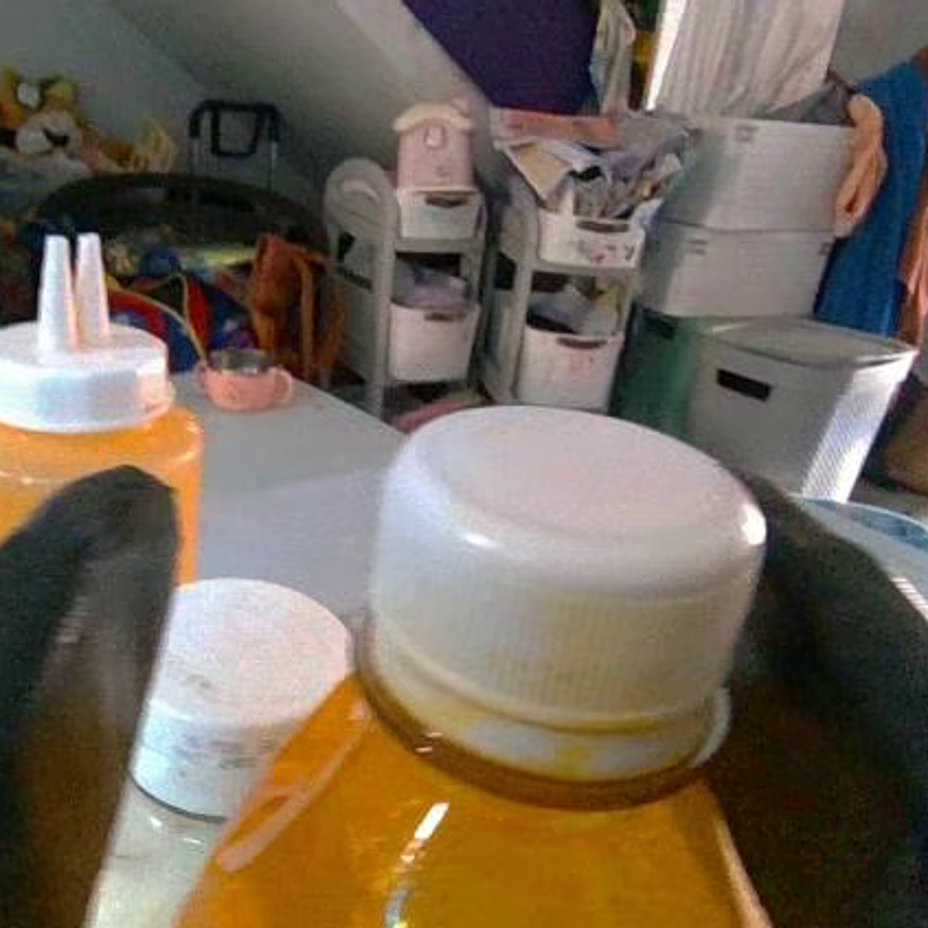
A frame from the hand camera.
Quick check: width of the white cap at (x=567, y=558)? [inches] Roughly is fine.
Somewhere near 1 in.

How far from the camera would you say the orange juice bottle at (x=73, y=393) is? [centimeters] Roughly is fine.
It's 18 cm away.

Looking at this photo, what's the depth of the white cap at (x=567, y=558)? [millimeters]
Approximately 59 mm.

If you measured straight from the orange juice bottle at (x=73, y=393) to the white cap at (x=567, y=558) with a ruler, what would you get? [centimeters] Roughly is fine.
The distance is about 14 cm.

